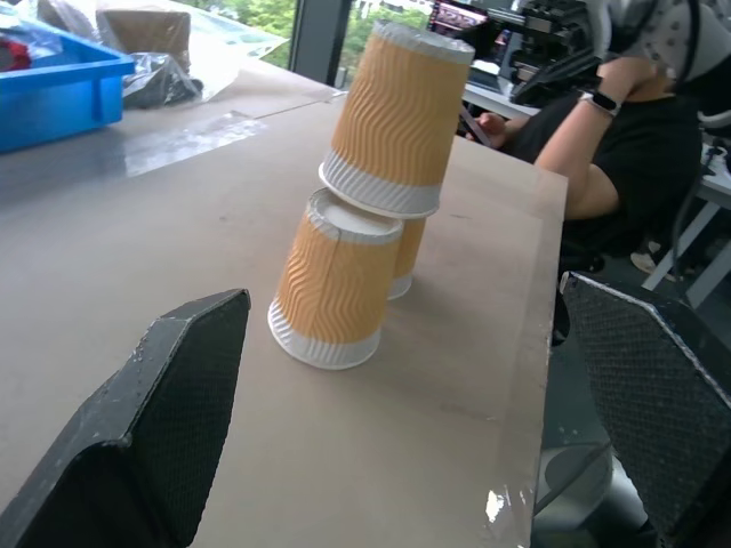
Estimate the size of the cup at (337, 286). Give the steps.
Physical size ≈ 8.9 cm
Edges: (310, 363), (365, 212)
Size in pixels = √((365 - 310)² + (363 - 212)²) = 161 px
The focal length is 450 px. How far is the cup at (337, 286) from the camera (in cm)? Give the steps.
Distance from the camera = focal length × physical size / size in pixels = 450 × 8.9 / 161 = 24.9 cm
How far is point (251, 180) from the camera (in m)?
0.42
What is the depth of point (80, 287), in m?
0.25
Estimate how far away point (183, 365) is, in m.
0.07
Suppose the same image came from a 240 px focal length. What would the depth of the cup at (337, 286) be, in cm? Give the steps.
Distance from the camera = focal length × physical size / size in pixels = 240 × 8.9 / 161 = 13.3 cm
